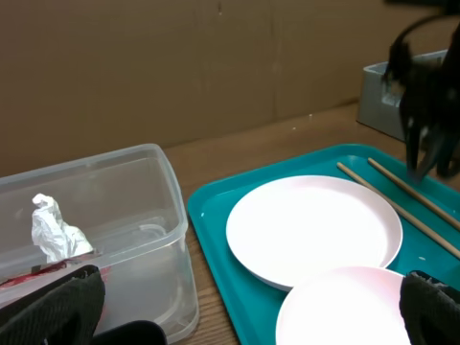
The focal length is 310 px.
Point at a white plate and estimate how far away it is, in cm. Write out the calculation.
Position in the image: (313, 224)
Endpoints: (230, 247), (392, 209)
Span in pixels = √((392 − 230)² + (247 − 209)²) = 166 px
True span ≈ 18.4 cm
Depth = focal length × true span ÷ span in pixels = 310 × 18.4 ÷ 166 = 34.4 cm
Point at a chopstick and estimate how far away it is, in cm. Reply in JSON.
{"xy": [409, 217], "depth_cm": 35.2}
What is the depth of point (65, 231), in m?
0.293
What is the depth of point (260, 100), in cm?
63.5
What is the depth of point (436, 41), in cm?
73.5
